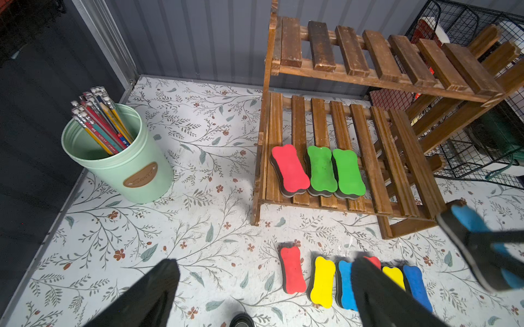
Which ways, and how much each, should the gripper shift so its fingertips land on the blue eraser at [412, 271]?
[A] 285 mm left; 241 mm up; 160 mm forward [B] 285 mm left; 241 mm down; 160 mm forward [C] 285 mm right; 241 mm up; 160 mm forward [D] 285 mm right; 241 mm down; 160 mm forward
D
The red eraser at [290, 253] — left of the gripper or not?
[A] Yes [B] No
B
If the hand keeps moving straight where it points, how far until the fingertips are level with the green eraser at [352, 186]?
[A] 150 mm [B] 278 mm [C] 516 mm
A
